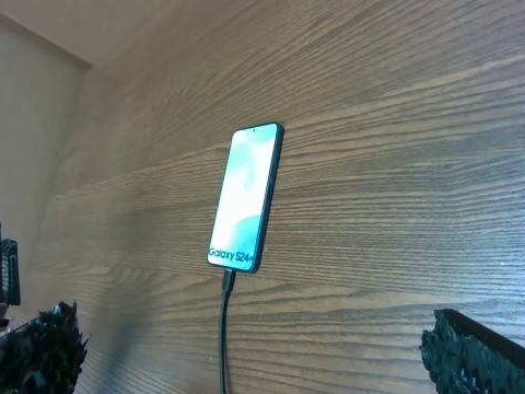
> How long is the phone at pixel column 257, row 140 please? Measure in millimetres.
~157 mm
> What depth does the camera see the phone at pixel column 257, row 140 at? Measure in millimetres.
~387 mm
